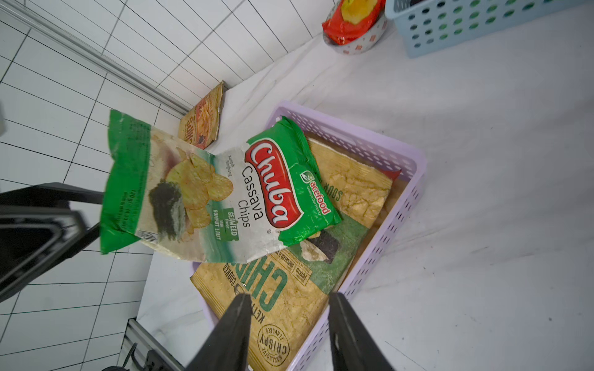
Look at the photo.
Q: Gripper needs to go left or right to reach the cassava chips bag at (x=225, y=199)?
A: left
Q: What's the along-axis gap between the gripper tips and the cassava chips bag at (x=225, y=199), in inches? Digits only.
A: 7.3
